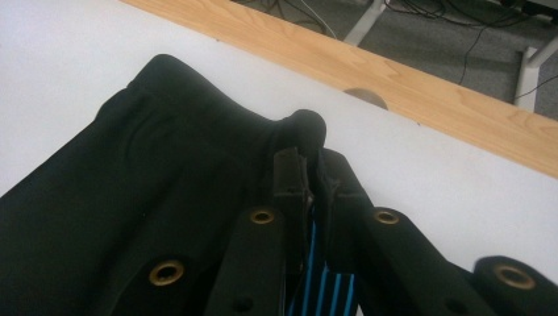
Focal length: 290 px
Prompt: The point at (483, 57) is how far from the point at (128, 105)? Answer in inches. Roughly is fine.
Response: 63 inches

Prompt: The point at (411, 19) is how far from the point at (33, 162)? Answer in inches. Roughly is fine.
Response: 66 inches

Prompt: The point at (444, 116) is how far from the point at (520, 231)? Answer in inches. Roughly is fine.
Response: 5 inches

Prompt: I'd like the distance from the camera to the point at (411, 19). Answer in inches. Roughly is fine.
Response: 57 inches

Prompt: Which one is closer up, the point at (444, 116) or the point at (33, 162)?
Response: the point at (33, 162)

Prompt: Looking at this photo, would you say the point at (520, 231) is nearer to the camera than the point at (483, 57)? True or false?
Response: true

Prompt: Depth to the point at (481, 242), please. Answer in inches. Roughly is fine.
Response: 7 inches

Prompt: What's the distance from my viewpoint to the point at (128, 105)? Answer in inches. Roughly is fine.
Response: 9 inches

